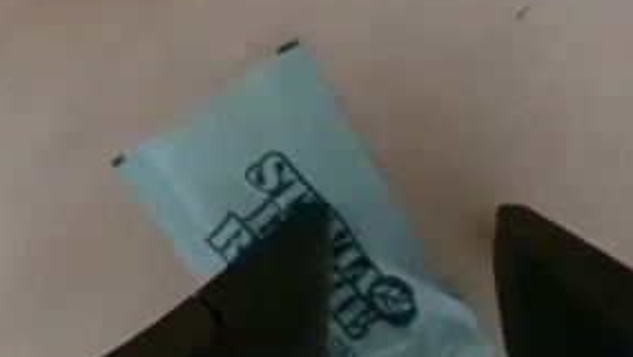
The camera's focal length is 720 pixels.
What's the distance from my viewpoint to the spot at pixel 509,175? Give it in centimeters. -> 11.1 cm.
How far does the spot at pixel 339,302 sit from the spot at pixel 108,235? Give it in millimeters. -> 36 mm.
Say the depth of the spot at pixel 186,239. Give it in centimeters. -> 11.1 cm.
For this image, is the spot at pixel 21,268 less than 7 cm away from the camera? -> No.
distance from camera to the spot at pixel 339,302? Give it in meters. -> 0.108 m.
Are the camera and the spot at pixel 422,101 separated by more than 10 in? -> No.
